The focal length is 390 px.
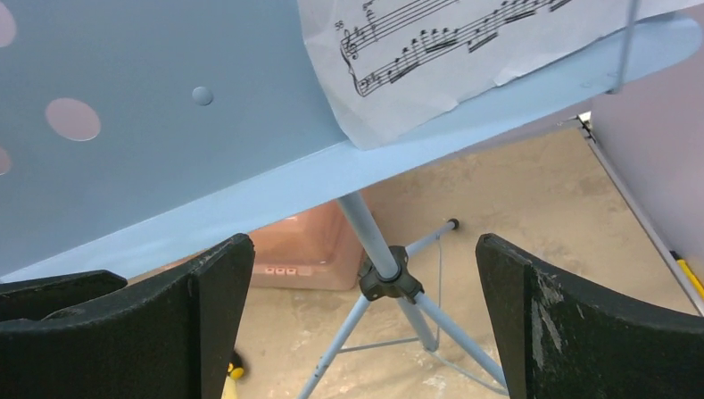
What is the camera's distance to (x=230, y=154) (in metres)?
0.18

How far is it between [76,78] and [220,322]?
0.12 meters

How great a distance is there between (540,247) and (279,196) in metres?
0.53

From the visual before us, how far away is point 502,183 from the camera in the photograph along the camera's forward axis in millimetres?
699

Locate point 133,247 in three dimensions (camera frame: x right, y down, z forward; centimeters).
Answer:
(-10.8, 2.4, 19.4)

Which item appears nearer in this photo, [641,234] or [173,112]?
[173,112]

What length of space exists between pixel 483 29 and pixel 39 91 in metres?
0.18

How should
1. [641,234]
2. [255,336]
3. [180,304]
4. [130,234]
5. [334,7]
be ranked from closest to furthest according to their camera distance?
[180,304]
[334,7]
[130,234]
[641,234]
[255,336]

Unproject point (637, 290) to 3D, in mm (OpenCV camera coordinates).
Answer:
(393, 125, 510)

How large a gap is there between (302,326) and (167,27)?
0.58 meters

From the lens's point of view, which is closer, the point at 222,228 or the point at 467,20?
the point at 467,20

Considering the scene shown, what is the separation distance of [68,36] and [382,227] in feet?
2.02

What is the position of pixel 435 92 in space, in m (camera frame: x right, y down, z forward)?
(0.039, -0.049, 0.177)

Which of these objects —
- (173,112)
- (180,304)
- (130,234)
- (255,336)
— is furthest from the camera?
(255,336)

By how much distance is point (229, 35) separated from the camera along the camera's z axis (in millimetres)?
158

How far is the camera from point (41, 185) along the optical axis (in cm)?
17.9

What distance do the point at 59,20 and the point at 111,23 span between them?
1.8cm

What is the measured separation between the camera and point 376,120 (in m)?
0.18

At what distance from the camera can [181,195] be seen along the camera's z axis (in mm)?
191

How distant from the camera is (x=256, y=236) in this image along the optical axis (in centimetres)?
57.5

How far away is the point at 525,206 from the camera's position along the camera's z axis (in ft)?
2.15

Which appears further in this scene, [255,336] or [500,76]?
[255,336]

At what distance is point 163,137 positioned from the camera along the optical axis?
174 millimetres
